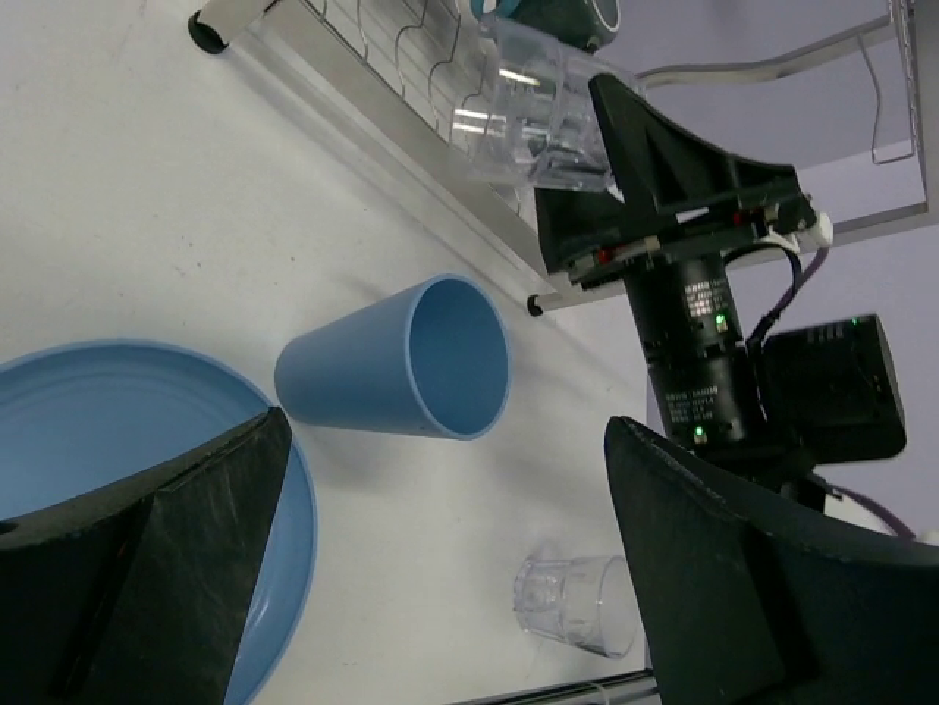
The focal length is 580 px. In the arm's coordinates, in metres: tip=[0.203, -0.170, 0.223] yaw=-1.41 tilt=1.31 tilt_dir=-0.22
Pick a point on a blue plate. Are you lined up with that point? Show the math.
Blue plate: pixel (167, 397)
Going straight down, the gripper lands at: (100, 449)
Error right in the image ~ 0.027 m
Error up in the image ~ 0.028 m
Image right, in the arm's axes = (cos(yaw), sin(yaw)) = (cos(-1.41), sin(-1.41)) = (0.160, -0.987)
Image up, in the arm's axes = (-sin(yaw), cos(yaw)) = (0.987, 0.160)
Move = error right * image right + error up * image up = 0.027 * (0.160, -0.987) + 0.028 * (0.987, 0.160) = (0.032, -0.022) m
New position = tip + move = (0.203, -0.170) + (0.032, -0.022) = (0.235, -0.192) m
Length of the move = sqrt(0.032**2 + (-0.022)**2) = 0.039 m
Lined up (within 0.02 m)? 0.039 >= 0.02, so no
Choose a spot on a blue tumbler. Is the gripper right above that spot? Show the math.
Blue tumbler: pixel (445, 331)
Going straight down, the gripper lands at: (100, 449)
Error right in the image ~ 0.148 m
Error up in the image ~ 0.077 m
Image right, in the arm's axes = (cos(yaw), sin(yaw)) = (cos(-1.41), sin(-1.41)) = (0.160, -0.987)
Image up, in the arm's axes = (-sin(yaw), cos(yaw)) = (0.987, 0.160)
Move = error right * image right + error up * image up = 0.148 * (0.160, -0.987) + 0.077 * (0.987, 0.160) = (0.100, -0.134) m
New position = tip + move = (0.203, -0.170) + (0.100, -0.134) = (0.303, -0.304) m
Length of the move = sqrt(0.100**2 + (-0.134)**2) = 0.167 m
Lined up (within 0.02 m)? 0.167 >= 0.02, so no
